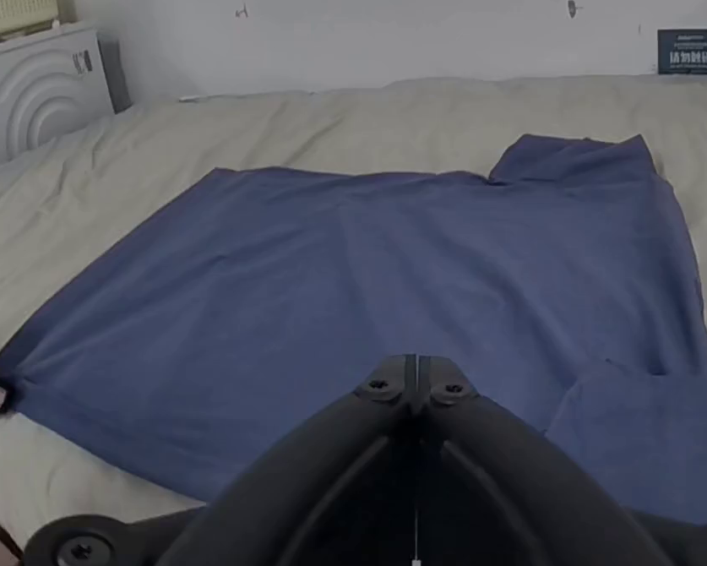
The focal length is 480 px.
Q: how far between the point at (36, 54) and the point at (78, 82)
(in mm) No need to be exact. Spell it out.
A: One hundred ninety-nine millimetres.
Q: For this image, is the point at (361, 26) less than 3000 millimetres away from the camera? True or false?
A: True.
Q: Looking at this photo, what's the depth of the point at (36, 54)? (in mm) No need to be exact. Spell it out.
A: One thousand two hundred twenty-four millimetres.
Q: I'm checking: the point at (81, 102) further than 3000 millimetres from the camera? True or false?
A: False.
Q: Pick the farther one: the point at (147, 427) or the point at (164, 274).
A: The point at (164, 274).
